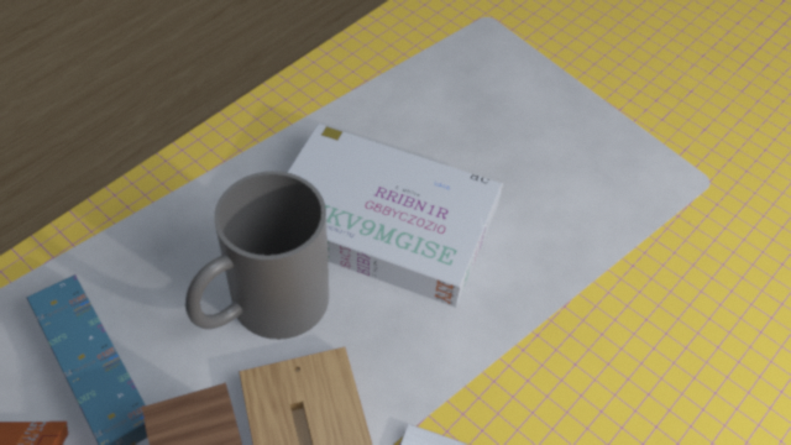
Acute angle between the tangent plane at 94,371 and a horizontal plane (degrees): 0°
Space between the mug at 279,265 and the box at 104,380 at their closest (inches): 2 in
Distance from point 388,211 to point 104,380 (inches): 9 in
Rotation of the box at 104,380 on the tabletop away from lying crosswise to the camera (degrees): 56°
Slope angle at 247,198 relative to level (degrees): 90°
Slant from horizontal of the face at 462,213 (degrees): 0°
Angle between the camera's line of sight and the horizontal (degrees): 53°
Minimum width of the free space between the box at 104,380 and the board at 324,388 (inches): 2 in
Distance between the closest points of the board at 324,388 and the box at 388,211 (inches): 3 in
